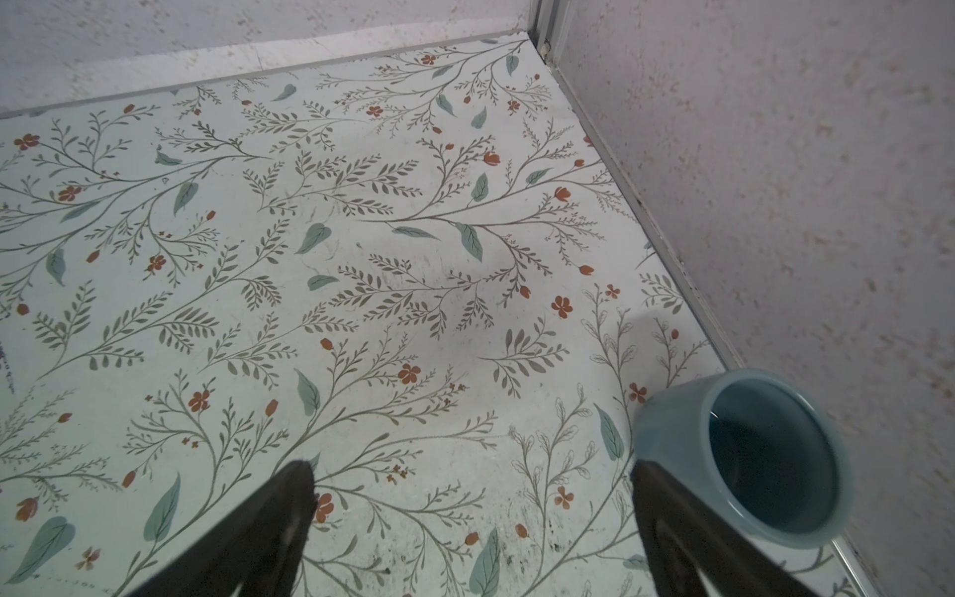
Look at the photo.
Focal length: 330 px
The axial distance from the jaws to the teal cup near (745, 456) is 0.09 meters.
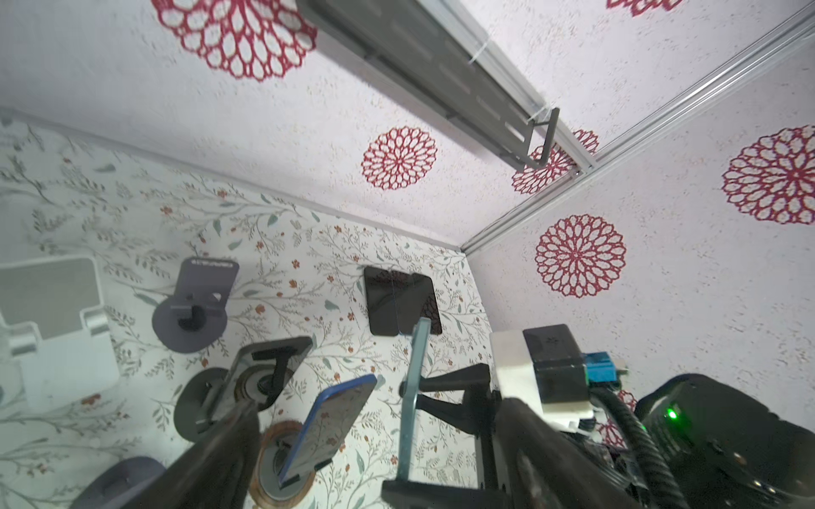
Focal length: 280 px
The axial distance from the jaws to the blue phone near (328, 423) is 0.12 meters.
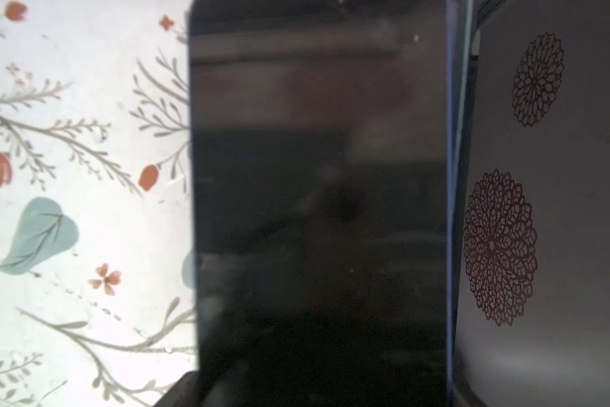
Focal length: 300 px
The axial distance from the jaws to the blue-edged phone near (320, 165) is 0.02 meters.
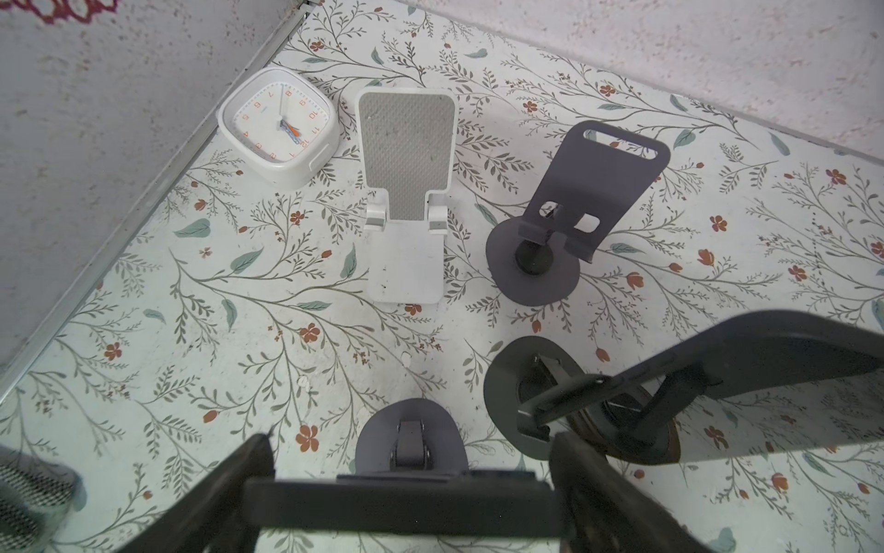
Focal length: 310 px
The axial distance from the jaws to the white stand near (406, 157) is 0.16 meters.
